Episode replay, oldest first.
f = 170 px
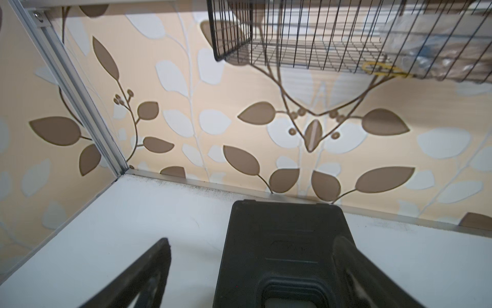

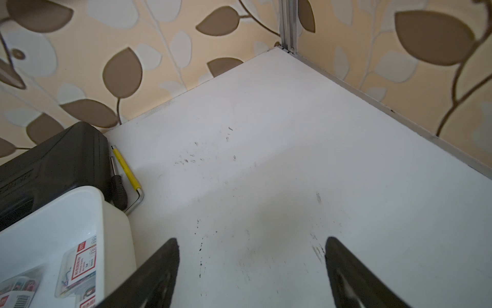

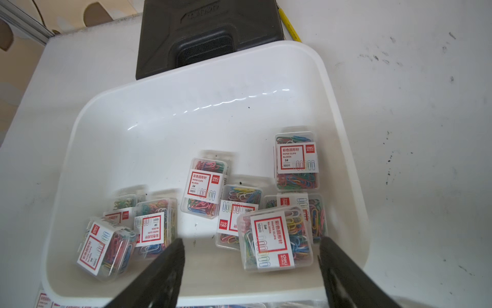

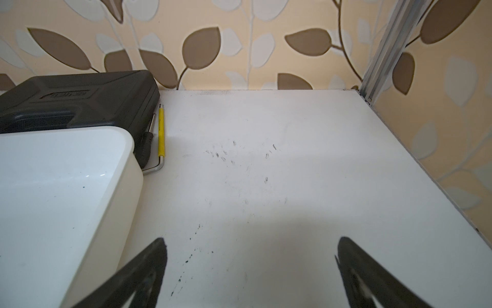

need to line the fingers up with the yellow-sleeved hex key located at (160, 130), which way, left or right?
left
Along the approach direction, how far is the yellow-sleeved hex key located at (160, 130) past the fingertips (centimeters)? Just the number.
23.4
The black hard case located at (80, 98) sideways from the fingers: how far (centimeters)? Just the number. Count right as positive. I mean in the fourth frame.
-27.8
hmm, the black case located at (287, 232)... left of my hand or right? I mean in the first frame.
right
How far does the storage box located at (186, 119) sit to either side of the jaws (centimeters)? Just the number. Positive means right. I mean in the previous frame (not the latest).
-11.0
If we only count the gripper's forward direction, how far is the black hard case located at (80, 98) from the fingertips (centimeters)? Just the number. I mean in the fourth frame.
22.1
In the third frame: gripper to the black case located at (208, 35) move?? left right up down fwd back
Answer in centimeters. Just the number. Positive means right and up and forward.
(-6.6, +11.7, +24.0)
